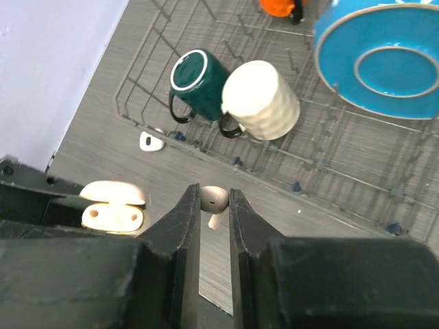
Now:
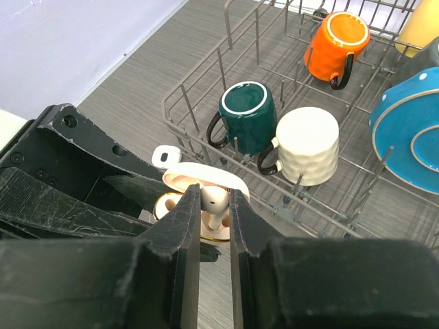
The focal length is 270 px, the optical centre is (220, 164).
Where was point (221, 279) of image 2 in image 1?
[214, 239]
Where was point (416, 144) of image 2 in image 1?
[362, 73]
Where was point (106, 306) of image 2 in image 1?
on the gripper
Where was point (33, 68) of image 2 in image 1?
[28, 89]
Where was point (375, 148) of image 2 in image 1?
[328, 84]
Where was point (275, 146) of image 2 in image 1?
[225, 112]
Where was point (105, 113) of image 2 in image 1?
[98, 111]
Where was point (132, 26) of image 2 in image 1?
[102, 15]
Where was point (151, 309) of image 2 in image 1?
on the gripper
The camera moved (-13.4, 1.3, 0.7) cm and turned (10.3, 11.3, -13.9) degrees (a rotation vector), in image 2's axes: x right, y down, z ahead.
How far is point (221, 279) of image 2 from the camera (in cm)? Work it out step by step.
Match in image 1: (214, 239)
Lens distortion: small
With the camera's turn undone = (214, 239) rotated by (-10.3, -11.3, 13.9) degrees = (132, 287)
Disparity in x = 132 - 221 = -89 px
Pixels from centre = 132 - 220 = -88 px
Depth = (focal length * move right - pixels from centre * move ahead) / disparity = (270 * (-13.4) - (-88) * 0.7) / (-89) = (-3618 - (-61.6)) / (-89) = -3556.4 / (-89) = 40.0 cm
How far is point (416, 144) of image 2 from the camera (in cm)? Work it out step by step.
Match in image 1: (362, 73)
Lens distortion: small
With the camera's turn undone = (362, 73) rotated by (-10.3, -11.3, 13.9) degrees = (307, 155)
Disparity in x = 307 - 416 = -109 px
Pixels from centre = 307 - 220 = 87 px
Depth = (focal length * move right - pixels from centre * move ahead) / disparity = (270 * (-13.4) - 87 * 0.7) / (-109) = (-3618 - 60.9) / (-109) = -3678.9 / (-109) = 33.8 cm
